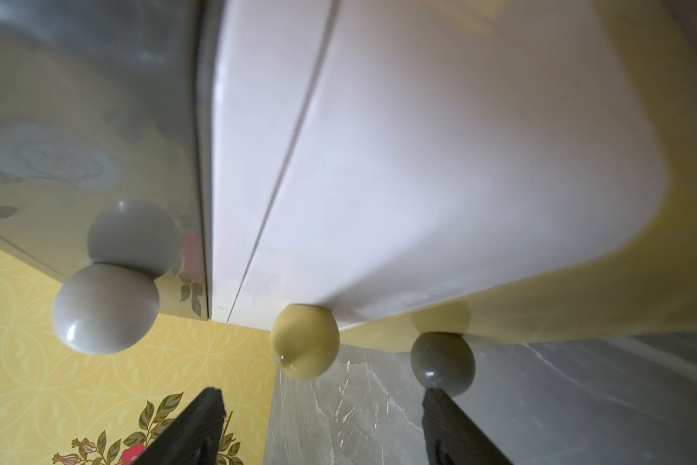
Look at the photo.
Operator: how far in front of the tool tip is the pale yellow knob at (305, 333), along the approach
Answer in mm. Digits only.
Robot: 22
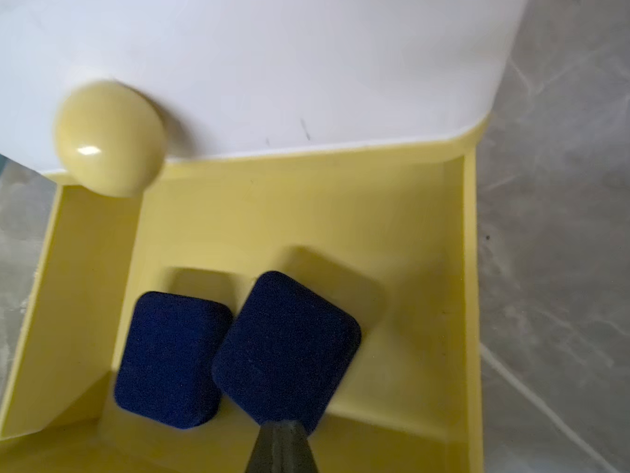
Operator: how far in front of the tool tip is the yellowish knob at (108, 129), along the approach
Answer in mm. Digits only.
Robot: 23
